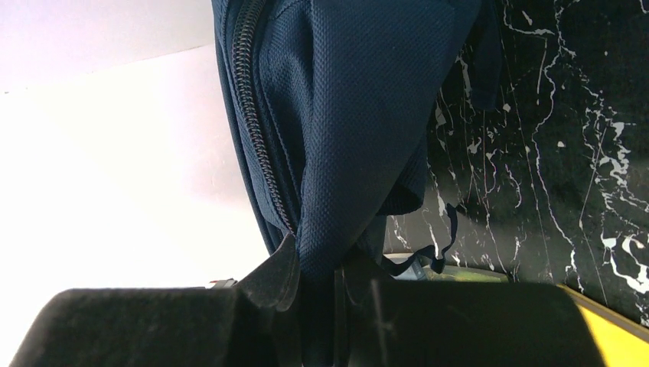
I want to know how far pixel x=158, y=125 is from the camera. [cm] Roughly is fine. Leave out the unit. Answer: 67
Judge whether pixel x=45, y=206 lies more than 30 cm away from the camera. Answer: yep
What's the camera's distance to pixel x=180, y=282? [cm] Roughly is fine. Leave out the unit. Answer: 71
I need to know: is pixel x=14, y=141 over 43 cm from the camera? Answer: yep
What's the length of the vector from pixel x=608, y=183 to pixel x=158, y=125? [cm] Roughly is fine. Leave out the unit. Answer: 70
